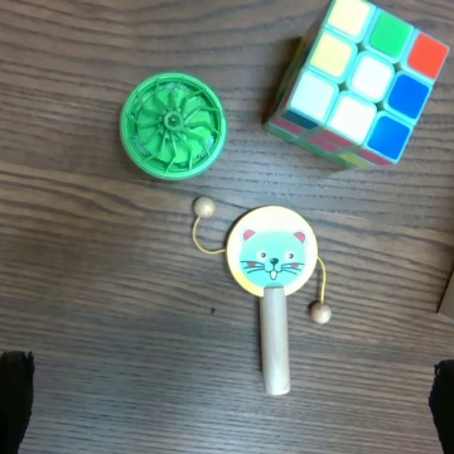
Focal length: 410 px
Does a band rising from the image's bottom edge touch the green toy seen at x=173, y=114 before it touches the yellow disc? No
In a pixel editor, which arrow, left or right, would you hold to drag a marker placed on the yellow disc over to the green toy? Left
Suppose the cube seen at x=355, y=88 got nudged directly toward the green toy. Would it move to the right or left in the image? Left
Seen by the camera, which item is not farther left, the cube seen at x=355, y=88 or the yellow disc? The cube
